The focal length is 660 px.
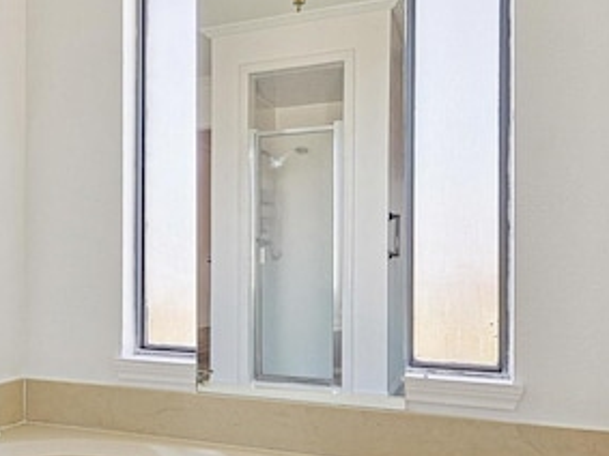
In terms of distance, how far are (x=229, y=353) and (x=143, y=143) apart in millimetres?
765

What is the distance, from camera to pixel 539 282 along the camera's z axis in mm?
1766

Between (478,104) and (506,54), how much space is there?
0.46 feet

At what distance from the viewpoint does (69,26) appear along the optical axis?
216 centimetres

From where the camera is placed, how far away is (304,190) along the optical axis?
195cm

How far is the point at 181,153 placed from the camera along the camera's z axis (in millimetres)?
2170

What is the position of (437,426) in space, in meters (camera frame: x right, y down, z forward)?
(0.34, 0.52, 1.79)

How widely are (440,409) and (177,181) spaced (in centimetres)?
106

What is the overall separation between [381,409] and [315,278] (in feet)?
1.32

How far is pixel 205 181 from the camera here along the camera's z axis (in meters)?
2.04

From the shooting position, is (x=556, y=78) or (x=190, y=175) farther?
(x=190, y=175)

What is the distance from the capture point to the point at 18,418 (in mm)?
2077

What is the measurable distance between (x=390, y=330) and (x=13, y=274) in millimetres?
1236

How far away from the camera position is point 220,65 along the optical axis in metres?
2.05

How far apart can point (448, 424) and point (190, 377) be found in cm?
75

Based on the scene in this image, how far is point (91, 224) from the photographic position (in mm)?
2109

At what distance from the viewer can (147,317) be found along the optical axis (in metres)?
2.15

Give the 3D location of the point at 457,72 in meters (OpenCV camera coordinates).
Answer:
(0.39, -0.42, 1.92)

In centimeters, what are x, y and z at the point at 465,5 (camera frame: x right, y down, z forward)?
(41, -59, 192)

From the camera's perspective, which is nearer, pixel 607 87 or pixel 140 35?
pixel 607 87

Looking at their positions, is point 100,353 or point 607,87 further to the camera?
point 100,353
